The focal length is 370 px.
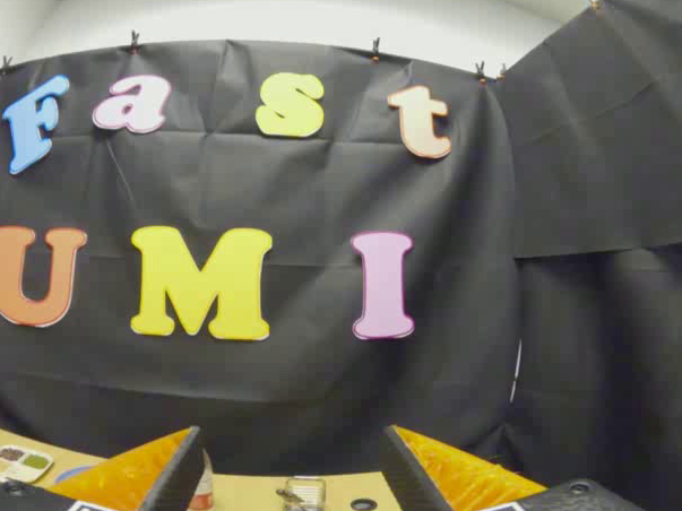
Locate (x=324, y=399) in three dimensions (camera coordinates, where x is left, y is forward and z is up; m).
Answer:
(0.036, 0.870, -0.424)

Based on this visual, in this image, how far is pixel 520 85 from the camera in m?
0.936

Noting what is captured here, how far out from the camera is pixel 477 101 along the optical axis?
1.047 metres

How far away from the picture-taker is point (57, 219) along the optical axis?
76.4 cm

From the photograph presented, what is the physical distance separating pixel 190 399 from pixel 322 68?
1.149 meters

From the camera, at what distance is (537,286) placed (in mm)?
897

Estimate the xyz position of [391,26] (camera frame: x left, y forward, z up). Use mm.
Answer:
(-217, 1069, 964)

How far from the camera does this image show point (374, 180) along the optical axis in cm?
96.8

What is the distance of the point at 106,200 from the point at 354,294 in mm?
716

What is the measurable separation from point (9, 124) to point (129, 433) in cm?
116.6

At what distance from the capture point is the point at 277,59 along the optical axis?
3.129ft

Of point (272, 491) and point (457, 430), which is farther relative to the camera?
point (457, 430)

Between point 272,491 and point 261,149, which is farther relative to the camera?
point 261,149

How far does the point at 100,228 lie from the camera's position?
0.800 meters

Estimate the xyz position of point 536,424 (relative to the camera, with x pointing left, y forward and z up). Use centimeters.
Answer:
(-54.6, 77.2, -50.5)

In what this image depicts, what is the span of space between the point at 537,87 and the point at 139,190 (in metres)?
1.193

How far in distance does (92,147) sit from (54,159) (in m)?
0.129

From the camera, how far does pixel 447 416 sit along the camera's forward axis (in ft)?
3.004

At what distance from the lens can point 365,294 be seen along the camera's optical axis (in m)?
0.920

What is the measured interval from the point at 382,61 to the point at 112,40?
3.108ft

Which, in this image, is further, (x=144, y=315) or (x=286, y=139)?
(x=286, y=139)
